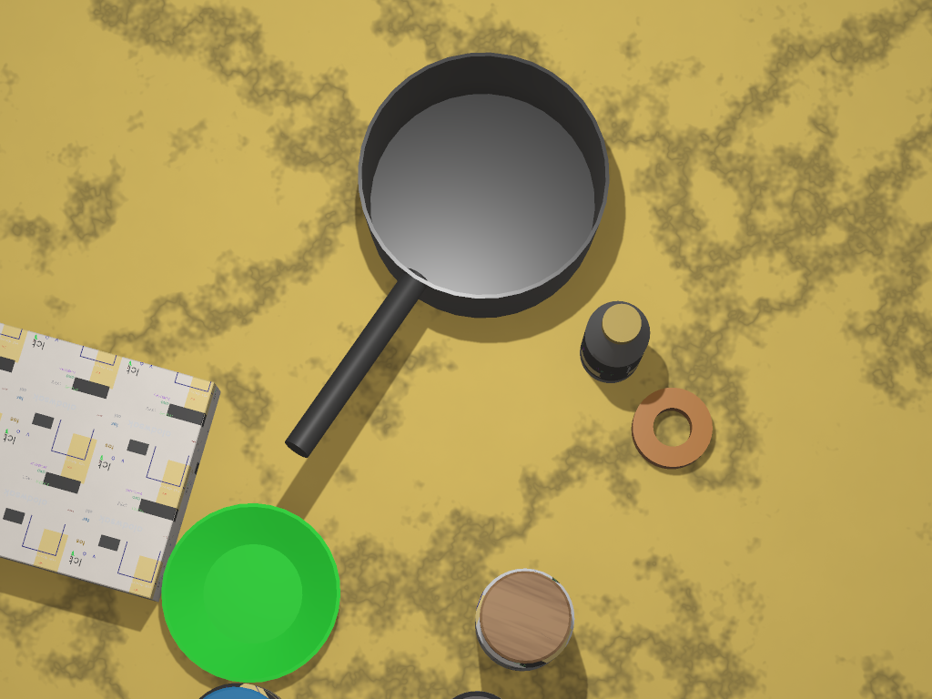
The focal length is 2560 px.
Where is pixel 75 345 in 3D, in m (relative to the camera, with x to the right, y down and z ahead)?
(-0.316, -0.003, 2.069)

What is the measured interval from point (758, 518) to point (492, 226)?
1.075ft

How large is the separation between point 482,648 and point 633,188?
0.406m

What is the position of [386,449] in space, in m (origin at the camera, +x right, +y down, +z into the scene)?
(-0.066, 0.082, 2.117)

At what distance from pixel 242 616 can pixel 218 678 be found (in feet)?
0.176

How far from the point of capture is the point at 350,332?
2132 mm

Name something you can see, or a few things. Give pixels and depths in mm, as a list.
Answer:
- plate (250, 592): 2095 mm

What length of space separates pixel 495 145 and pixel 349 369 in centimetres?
27.1

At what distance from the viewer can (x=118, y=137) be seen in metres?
2.156

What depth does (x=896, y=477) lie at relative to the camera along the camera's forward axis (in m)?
2.114

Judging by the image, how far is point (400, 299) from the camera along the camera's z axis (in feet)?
6.612

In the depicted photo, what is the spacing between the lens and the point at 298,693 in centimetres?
208.7

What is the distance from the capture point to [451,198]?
2144mm

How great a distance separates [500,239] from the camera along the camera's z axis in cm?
213.9

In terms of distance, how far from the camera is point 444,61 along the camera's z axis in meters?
2.048
